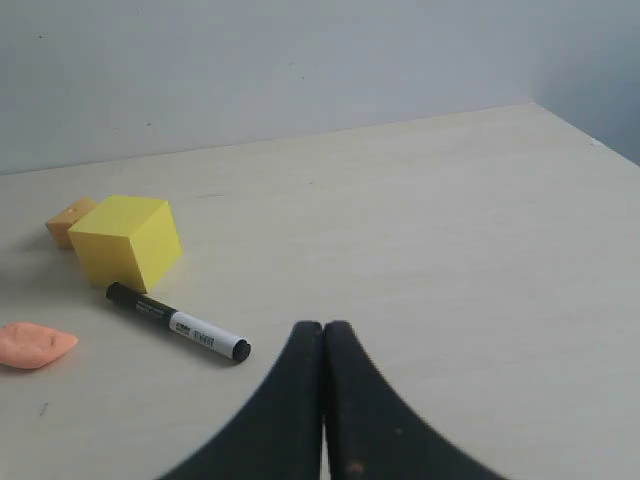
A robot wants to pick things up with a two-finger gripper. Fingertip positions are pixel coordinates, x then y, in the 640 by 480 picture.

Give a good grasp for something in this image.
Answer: [[156, 339], [189, 311]]

